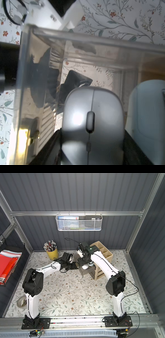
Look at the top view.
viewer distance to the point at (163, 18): 248 millimetres
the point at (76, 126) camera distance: 78 millimetres
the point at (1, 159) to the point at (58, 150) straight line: 390 millimetres
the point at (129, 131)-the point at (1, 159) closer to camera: the point at (129, 131)
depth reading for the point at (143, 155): 60 millimetres
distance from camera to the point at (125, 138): 79 millimetres
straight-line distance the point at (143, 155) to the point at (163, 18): 349 millimetres
